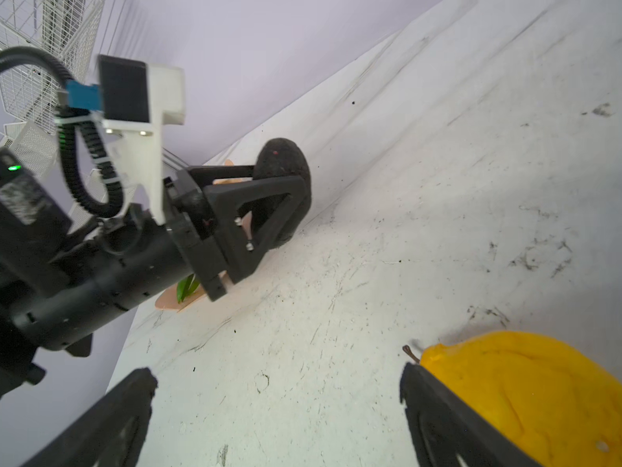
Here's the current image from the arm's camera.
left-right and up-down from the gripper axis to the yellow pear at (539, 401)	11 centimetres to the right / 2 centimetres down
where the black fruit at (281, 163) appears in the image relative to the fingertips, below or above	above
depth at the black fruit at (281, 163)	22 centimetres
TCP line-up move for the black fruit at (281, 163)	0 centimetres to the right / 4 centimetres up
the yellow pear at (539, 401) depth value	11 centimetres
